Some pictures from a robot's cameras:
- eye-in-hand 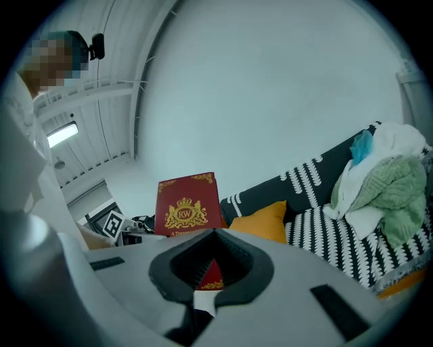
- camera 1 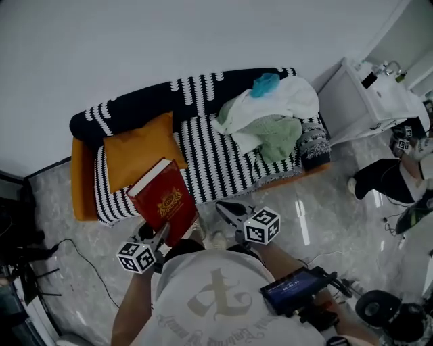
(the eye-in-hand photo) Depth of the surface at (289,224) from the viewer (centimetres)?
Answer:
Approx. 56.7 cm.
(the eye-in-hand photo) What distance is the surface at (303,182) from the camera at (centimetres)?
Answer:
Approx. 54.0 cm.
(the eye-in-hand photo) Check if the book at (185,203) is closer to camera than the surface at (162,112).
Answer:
Yes.
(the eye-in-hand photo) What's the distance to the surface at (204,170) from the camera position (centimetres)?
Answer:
Approx. 111.6 cm.
